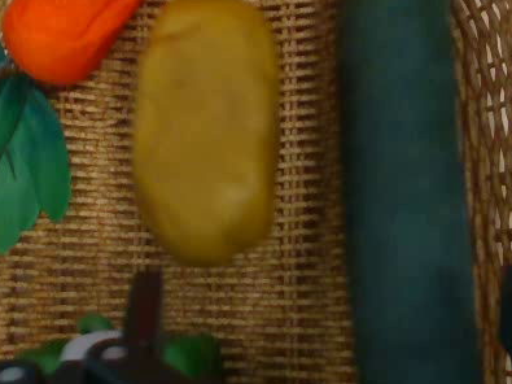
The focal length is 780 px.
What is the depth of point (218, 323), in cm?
28.4
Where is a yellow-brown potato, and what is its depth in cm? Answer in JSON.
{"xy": [208, 86], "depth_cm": 26.2}
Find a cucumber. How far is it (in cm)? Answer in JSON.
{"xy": [406, 217], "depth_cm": 23.3}
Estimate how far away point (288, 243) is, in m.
0.285
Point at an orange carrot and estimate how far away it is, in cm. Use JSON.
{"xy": [66, 16], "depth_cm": 28.5}
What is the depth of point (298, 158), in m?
0.290
